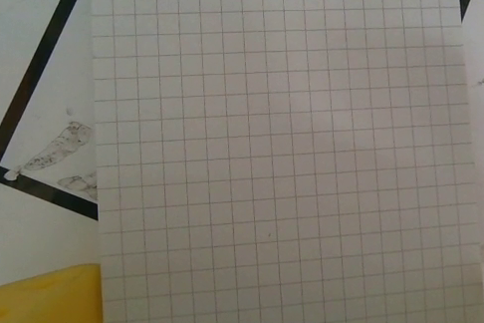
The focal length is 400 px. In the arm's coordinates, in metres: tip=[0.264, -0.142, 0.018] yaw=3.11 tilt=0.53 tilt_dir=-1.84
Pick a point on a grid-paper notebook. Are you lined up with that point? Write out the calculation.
Grid-paper notebook: pixel (287, 167)
Spot straight below the gripper: (301, 274)
Offset right in the image ≈ -0.003 m
Offset up in the image ≈ 0.027 m
Image right, in the arm's axes = (cos(yaw), sin(yaw)) = (cos(3.11), sin(3.11)) = (-1.000, 0.032)
Image up, in the arm's axes = (-sin(yaw), cos(yaw)) = (-0.032, -1.000)
Move = offset right × image right + offset up × image up = -0.003 × (-1.000, 0.032) + 0.027 × (-0.032, -1.000) = (0.002, -0.027) m
New position = tip + move = (0.264, -0.142) + (0.002, -0.027) = (0.266, -0.169) m
Length of the move = √(0.002² + (-0.027)²) = 0.027 m
Lined up (within 0.02 m)? 0.027 ≥ 0.02, so no
